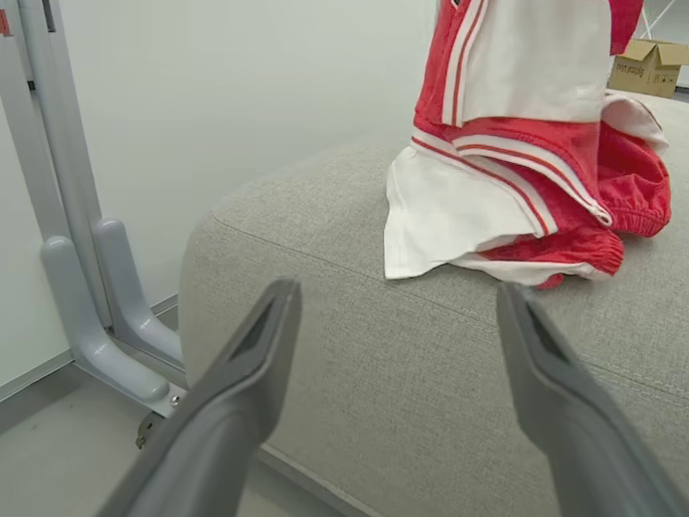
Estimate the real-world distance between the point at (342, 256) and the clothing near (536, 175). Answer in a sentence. From the point at (342, 256) to the clothing near (536, 175) it is 16.0 centimetres.
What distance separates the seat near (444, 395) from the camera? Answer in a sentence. The seat near (444, 395) has a depth from the camera of 33.8 centimetres.
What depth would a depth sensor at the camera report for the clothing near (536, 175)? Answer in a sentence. The clothing near (536, 175) is at a depth of 33.2 centimetres.
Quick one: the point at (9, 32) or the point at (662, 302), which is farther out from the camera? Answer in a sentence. Looking at the point at (662, 302) and the point at (9, 32), the one further back is the point at (9, 32).
